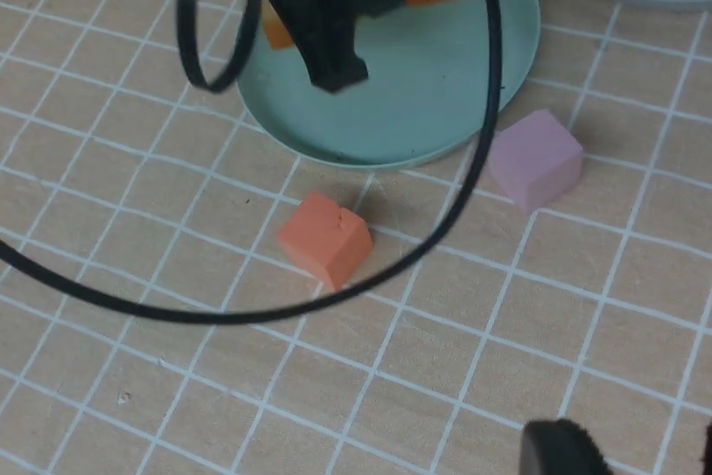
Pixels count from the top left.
(1) If the photo were rotated 180 degrees, would the orange-red cube at pixel column 323, row 234 be to the left or right of the pink cube at pixel column 536, row 155?
(A) right
(B) left
Solution: A
(2) Approaching the pink cube at pixel column 536, row 155 to sweep it apart from the orange-red cube at pixel column 323, row 234: come at it from the right or left, in camera terms?
(A) left
(B) right
Solution: A
(3) If this photo were flipped upside down, would the pink cube at pixel column 536, row 155 appear below the orange-red cube at pixel column 323, row 234?
(A) no
(B) yes
Solution: B
(4) If a printer prints this photo starting from its bottom edge, which of the pink cube at pixel column 536, row 155 or the orange-red cube at pixel column 323, row 234 gets printed first?
(A) the pink cube
(B) the orange-red cube
Solution: B
